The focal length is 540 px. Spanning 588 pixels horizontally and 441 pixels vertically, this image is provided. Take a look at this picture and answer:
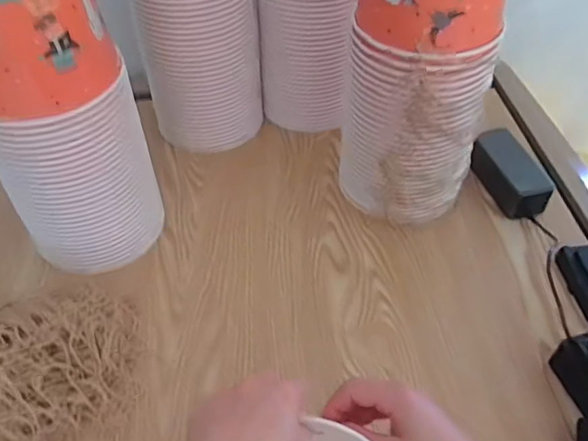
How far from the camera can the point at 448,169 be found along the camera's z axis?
2.131ft

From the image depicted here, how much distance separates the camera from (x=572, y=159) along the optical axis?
2.621 ft

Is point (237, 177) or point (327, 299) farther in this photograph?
point (237, 177)

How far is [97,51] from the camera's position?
504 mm

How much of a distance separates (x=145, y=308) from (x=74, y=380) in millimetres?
114

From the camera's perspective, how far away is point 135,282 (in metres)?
0.64

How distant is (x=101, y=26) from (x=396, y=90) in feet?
0.98

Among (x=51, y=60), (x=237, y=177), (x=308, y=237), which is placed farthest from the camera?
(x=237, y=177)

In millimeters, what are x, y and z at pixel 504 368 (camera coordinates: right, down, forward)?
(219, 155, 561)

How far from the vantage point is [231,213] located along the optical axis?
0.71 metres

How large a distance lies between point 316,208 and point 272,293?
0.15 m

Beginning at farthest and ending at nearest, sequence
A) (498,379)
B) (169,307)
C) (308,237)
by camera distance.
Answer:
(308,237) → (169,307) → (498,379)

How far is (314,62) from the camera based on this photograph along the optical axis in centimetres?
76.6

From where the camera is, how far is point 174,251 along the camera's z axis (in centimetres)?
67.7

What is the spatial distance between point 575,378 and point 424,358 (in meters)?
0.14

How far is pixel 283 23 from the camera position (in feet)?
2.43

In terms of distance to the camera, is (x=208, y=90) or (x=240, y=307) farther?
(x=208, y=90)

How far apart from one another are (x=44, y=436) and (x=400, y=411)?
0.34 meters

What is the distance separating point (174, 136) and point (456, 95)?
0.41m

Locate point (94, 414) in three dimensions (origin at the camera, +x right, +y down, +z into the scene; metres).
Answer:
(-0.195, 0.191, 0.520)

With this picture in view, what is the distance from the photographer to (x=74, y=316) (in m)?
0.56

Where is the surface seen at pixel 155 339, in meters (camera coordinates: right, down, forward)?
(-0.152, 0.131, 0.588)
